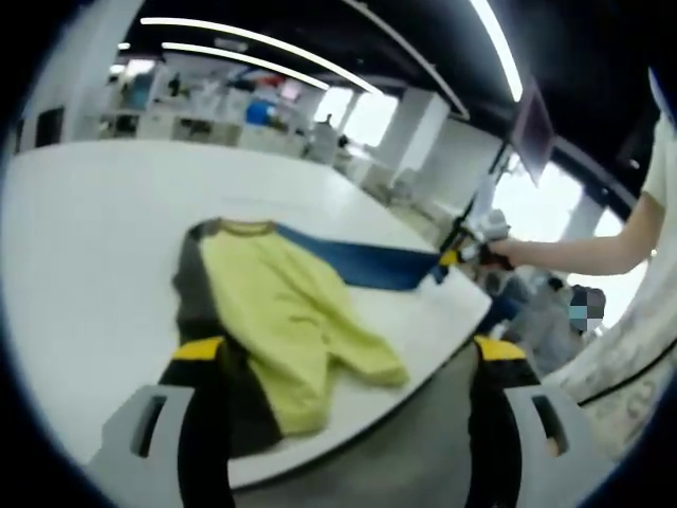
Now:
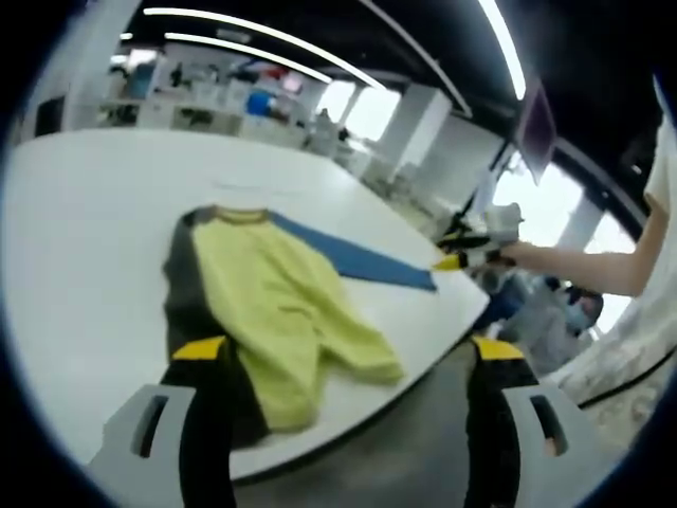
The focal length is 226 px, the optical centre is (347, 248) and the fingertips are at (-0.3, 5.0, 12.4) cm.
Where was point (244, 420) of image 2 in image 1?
[258, 425]
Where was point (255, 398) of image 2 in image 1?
[268, 405]
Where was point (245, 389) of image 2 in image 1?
[257, 396]
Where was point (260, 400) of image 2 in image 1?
[274, 406]
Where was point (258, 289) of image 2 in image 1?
[267, 300]
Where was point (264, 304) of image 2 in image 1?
[274, 314]
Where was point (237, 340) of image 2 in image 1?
[247, 349]
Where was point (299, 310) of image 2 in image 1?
[308, 319]
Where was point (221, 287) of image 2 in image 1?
[231, 299]
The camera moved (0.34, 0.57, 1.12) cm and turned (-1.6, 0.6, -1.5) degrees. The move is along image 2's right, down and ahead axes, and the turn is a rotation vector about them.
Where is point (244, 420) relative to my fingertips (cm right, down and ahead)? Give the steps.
In image 1: (258, 425)
Lens distortion: too large to triangulate
Depth by eye: about 15.3 cm
Right of the camera: about -9.9 cm
Down from the camera: about 16.5 cm
From the fingertips = (right, down, depth) - fingertips = (-9.9, 16.5, 15.3) - (-0.3, 5.0, 12.4) = (-9.6, 11.5, 2.9) cm
Between the fingers? no
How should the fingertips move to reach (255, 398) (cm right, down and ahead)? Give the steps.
In image 1: (268, 405)
Lens distortion: too large to triangulate
Depth by eye: about 17.6 cm
Right of the camera: about -9.2 cm
Down from the camera: about 15.0 cm
From the fingertips = (right, down, depth) - fingertips = (-9.2, 15.0, 17.6) - (-0.3, 5.0, 12.4) = (-8.9, 10.0, 5.2) cm
Between the fingers? no
